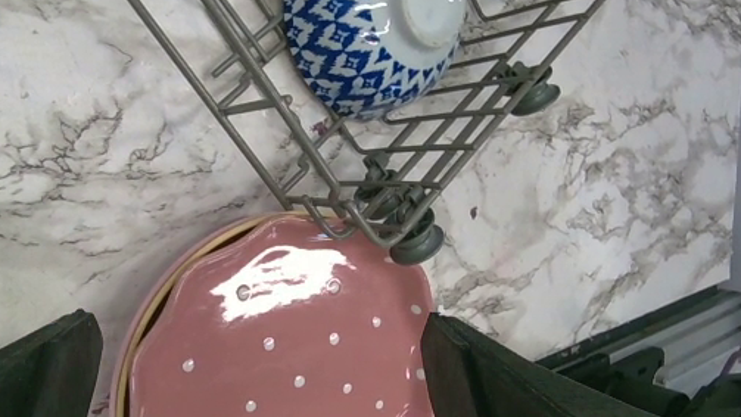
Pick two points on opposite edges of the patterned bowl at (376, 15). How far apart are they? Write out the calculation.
True span ~ 9.8 cm
Edges: (285, 15), (463, 15)
Span in pixels = 463 - 285 = 178 px
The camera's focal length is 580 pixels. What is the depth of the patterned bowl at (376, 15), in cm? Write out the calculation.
Distance = focal length * true span / span in pixels = 580 * 9.8 / 178 = 31.9 cm
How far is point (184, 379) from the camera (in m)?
0.293
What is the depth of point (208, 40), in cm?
30.6
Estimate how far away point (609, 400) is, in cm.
8.8
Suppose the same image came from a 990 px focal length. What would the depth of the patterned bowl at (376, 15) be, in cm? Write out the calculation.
Distance = focal length * true span / span in pixels = 990 * 9.8 / 178 = 54.5 cm
